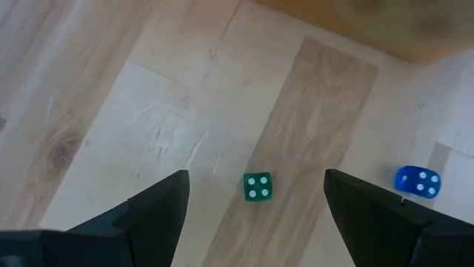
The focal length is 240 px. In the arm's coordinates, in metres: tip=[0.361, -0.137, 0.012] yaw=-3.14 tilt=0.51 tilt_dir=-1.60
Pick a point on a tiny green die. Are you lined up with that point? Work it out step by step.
Tiny green die: pixel (257, 181)
Spot straight below the gripper: (259, 177)
Offset right in the image ≈ -0.001 m
Offset up in the image ≈ -0.001 m
Image right, in the arm's axes = (cos(yaw), sin(yaw)) = (cos(-3.14), sin(-3.14)) = (-1.000, -0.002)
Image up, in the arm's axes = (-sin(yaw), cos(yaw)) = (0.002, -1.000)
Move = offset right * image right + offset up * image up = -0.001 * (-1.000, -0.002) + (-0.001) * (0.002, -1.000) = (0.001, 0.001) m
Target = tip + move = (0.361, -0.137) + (0.001, 0.001) = (0.362, -0.136) m
Length of the move = sqrt(0.001^2 + 0.001^2) = 0.001 m
Lined up (within 0.02 m)? 0.001 < 0.02, so yes
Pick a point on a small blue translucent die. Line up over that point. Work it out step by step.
Small blue translucent die: pixel (417, 180)
Spot straight below the gripper: (259, 177)
Offset right in the image ≈ 0.077 m
Offset up in the image ≈ -0.001 m
Image right, in the arm's axes = (cos(yaw), sin(yaw)) = (cos(-3.14), sin(-3.14)) = (-1.000, -0.002)
Image up, in the arm's axes = (-sin(yaw), cos(yaw)) = (0.002, -1.000)
Move = offset right * image right + offset up * image up = 0.077 * (-1.000, -0.002) + (-0.001) * (0.002, -1.000) = (-0.077, 0.001) m
Target = tip + move = (0.361, -0.137) + (-0.077, 0.001) = (0.284, -0.136) m
Length of the move = sqrt((-0.077)^2 + 0.001^2) = 0.077 m
Lined up before the move (within 0.02 m)? 0.077 >= 0.02, so no
